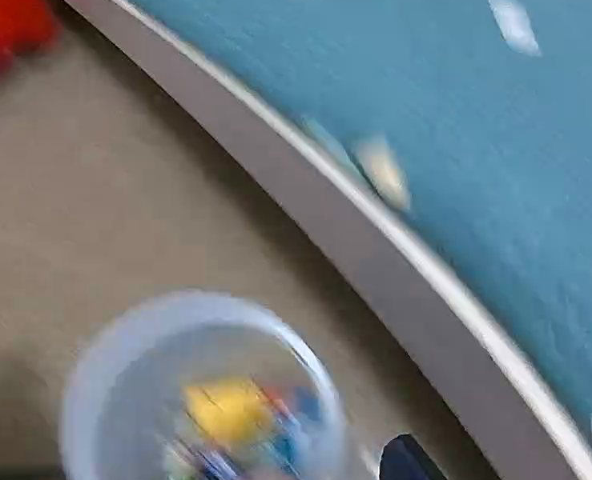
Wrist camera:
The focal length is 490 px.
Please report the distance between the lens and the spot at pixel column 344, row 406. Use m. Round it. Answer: around 0.67 meters
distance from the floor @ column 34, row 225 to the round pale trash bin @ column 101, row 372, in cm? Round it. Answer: around 56 centimeters
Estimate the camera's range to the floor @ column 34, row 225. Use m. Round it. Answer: around 0.86 meters
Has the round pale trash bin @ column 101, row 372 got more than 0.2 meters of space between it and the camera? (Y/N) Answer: Y
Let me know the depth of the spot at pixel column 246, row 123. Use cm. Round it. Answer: around 44 centimeters
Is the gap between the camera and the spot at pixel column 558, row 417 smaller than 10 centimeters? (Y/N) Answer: N
